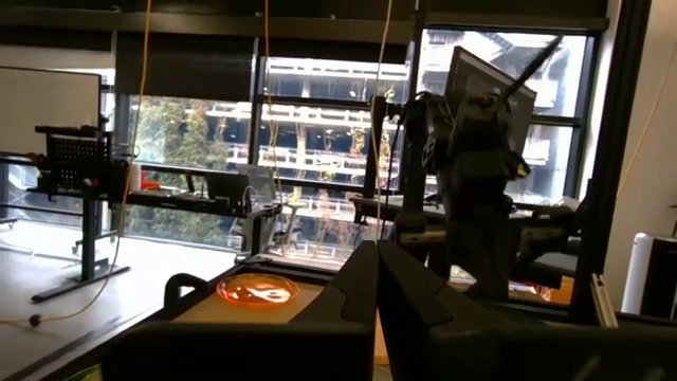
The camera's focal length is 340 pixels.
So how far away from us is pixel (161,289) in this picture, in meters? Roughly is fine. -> 2.50 meters.
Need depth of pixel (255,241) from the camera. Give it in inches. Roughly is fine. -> 91 inches.
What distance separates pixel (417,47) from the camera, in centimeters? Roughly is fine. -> 304 centimeters.
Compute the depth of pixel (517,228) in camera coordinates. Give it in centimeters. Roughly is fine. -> 35 centimeters.
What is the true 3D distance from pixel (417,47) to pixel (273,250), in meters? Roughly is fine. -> 2.16 meters.
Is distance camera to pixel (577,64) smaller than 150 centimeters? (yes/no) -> No.
